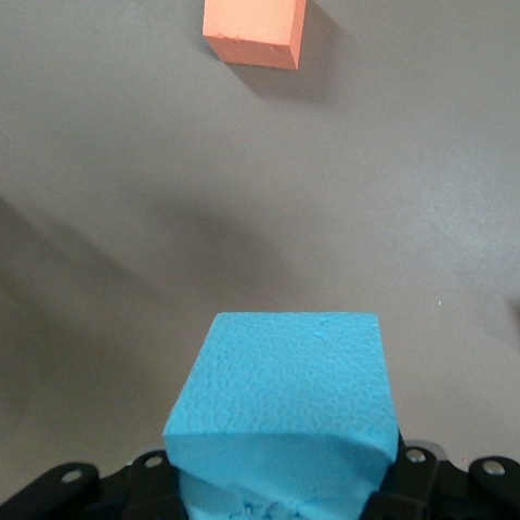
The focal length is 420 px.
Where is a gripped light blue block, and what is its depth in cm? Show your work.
Position in the image: (282, 430)
Edge pixels: (169, 416), (394, 416)
Size in the image = 394 - 169 = 225 px
True size ~ 6.0 cm
Distance = focal length * true size / size in the image = 420 * 6.0 / 225 = 11.2 cm
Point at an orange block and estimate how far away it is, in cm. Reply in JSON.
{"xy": [248, 31], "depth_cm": 28.3}
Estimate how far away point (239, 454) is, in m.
0.106
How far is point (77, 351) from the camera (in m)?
0.381
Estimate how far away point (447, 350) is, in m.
0.369
